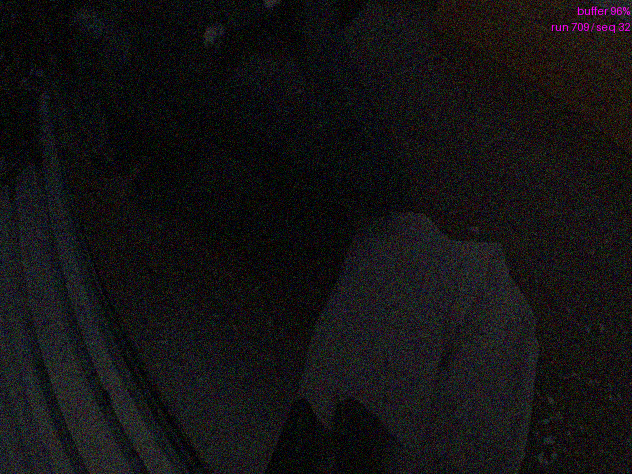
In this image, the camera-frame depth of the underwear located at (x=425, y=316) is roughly 3.8 inches.
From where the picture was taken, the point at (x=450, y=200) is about 6.2 inches away.
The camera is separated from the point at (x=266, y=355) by 4.8 inches.
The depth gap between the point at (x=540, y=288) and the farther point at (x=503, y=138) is 2.2 inches.
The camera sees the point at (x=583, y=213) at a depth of 5.7 inches.
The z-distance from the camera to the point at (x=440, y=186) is 6.4 inches.
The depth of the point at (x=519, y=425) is 3.5 inches.
